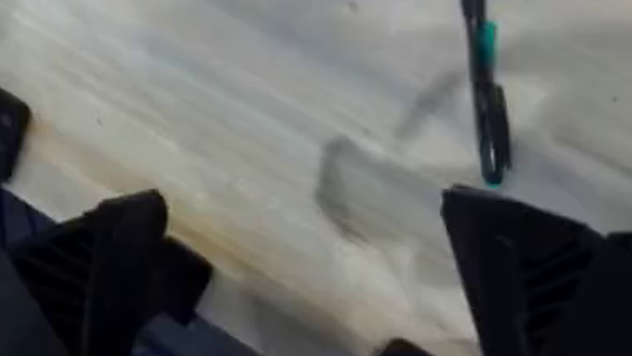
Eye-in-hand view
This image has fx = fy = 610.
Measured from the camera, the closer of the point at (52, 37) and the point at (492, 92) is the point at (492, 92).
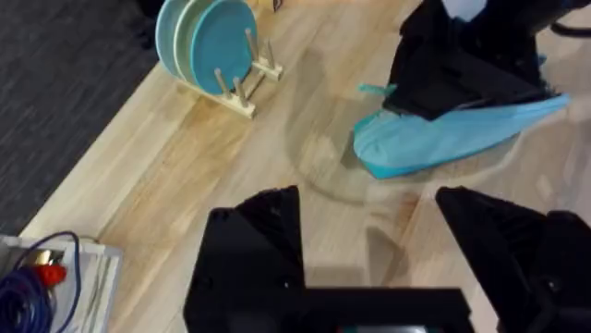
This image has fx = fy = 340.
Measured from the camera, the closer of the point at (50, 80) and the point at (247, 180) is the point at (247, 180).
